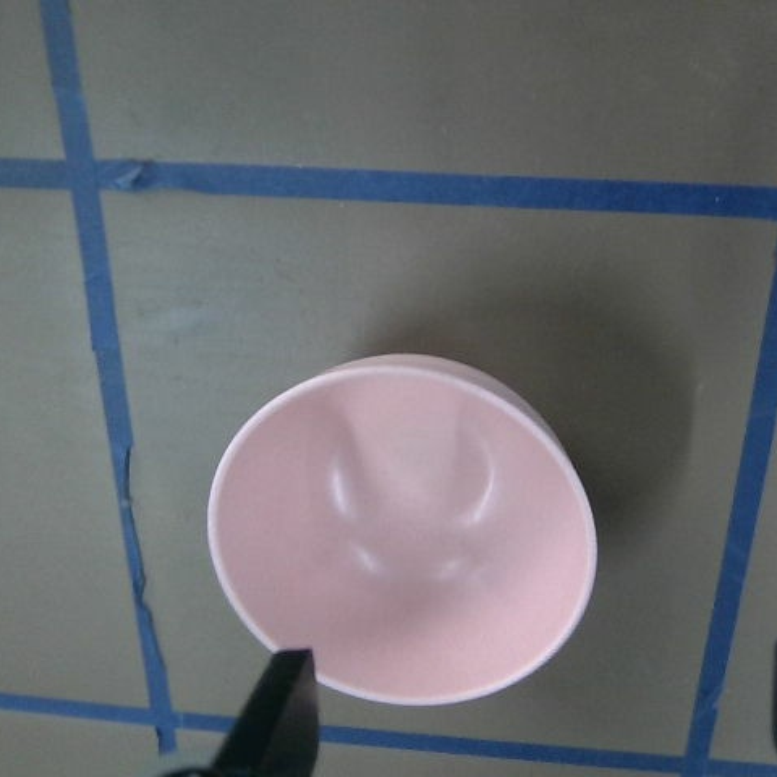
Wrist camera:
[INFO] sideways alignment to the bowl seen at (403, 533): 4.4 cm to the left
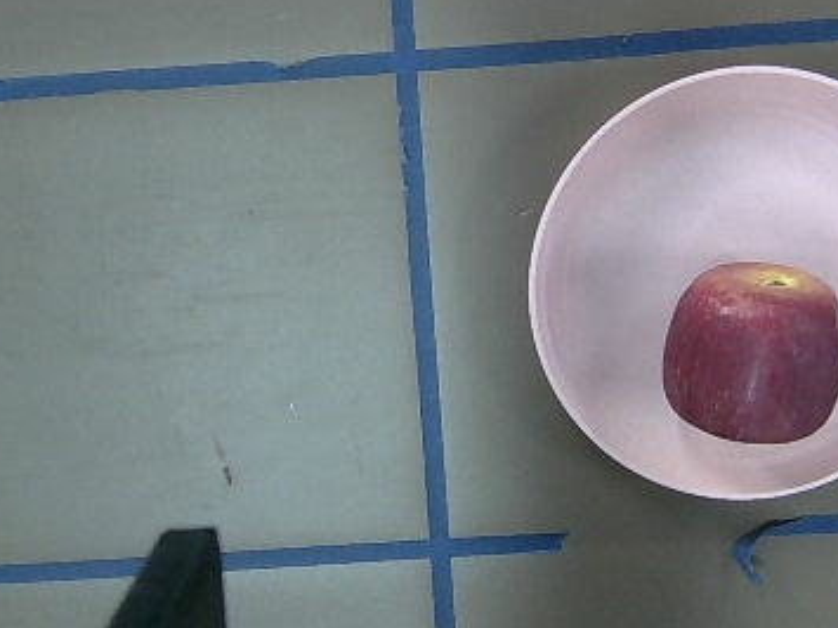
[INFO] sideways alignment to the apple seen at (754, 348): 9.6 cm to the right
